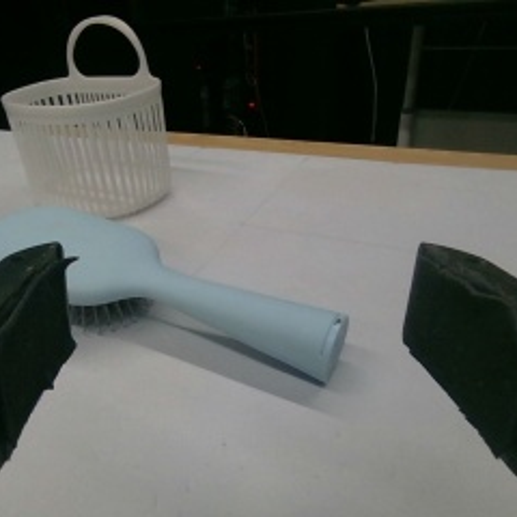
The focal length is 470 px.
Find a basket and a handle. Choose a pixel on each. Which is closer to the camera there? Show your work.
Basket: pixel (87, 121), depth ≈ 32.2 cm
Handle: pixel (72, 39), depth ≈ 40.1 cm
Comparison: 32.2 < 40.1
Answer: basket
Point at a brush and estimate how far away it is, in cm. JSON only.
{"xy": [294, 330], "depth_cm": 20.0}
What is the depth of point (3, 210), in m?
0.41
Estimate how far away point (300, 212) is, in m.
0.35
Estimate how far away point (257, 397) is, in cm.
20.6
